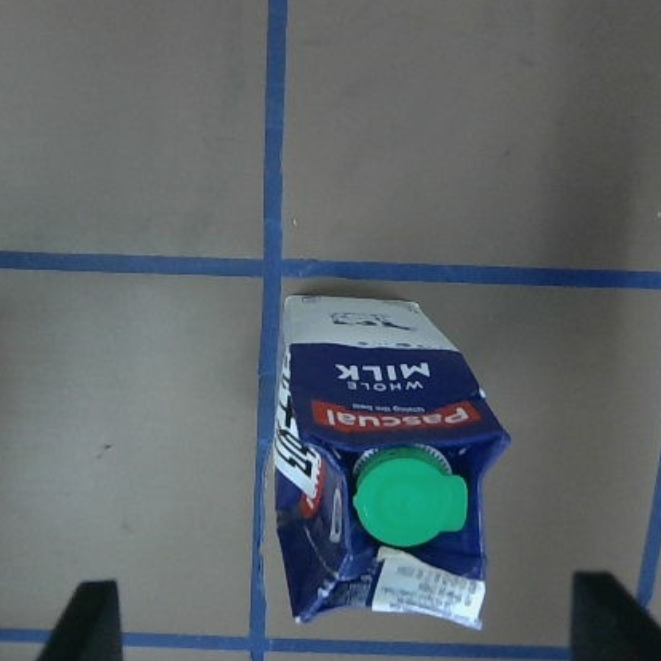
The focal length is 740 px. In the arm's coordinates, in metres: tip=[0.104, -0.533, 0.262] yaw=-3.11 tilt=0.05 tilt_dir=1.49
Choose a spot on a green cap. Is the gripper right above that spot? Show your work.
Green cap: at (409, 503)
Going straight down, the gripper lands at: (325, 465)
Gap right in the picture: about 0.027 m
Gap up in the picture: about -0.012 m
Picture right, in the arm's axes = (cos(yaw), sin(yaw)) = (cos(-3.11), sin(-3.11)) = (-1.000, -0.032)
Picture up, in the arm's axes = (-sin(yaw), cos(yaw)) = (0.032, -1.000)
Move = gap right * picture right + gap up * picture up = 0.027 * (-1.000, -0.032) + (-0.012) * (0.032, -1.000) = (-0.027, 0.011) m
New position = tip + move = (0.104, -0.533) + (-0.027, 0.011) = (0.077, -0.522) m
Length of the move = sqrt((-0.027)^2 + 0.011^2) = 0.029 m
Lined up (within 0.02 m)? 0.029 >= 0.02, so no
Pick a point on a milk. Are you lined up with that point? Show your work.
Milk: at (387, 468)
Going straight down, the gripper lands at: (325, 465)
Gap right in the picture: about 0.020 m
Gap up in the picture: about 0.000 m
Picture right, in the arm's axes = (cos(yaw), sin(yaw)) = (cos(-3.11), sin(-3.11)) = (-1.000, -0.032)
Picture up, in the arm's axes = (-sin(yaw), cos(yaw)) = (0.032, -1.000)
Move = gap right * picture right + gap up * picture up = 0.020 * (-1.000, -0.032) + 0.000 * (0.032, -1.000) = (-0.020, -0.001) m
New position = tip + move = (0.104, -0.533) + (-0.020, -0.001) = (0.084, -0.534) m
Length of the move = sqrt((-0.020)^2 + (-0.001)^2) = 0.02002 m
Lined up (within 0.02 m)? 0.02002 >= 0.02, so no
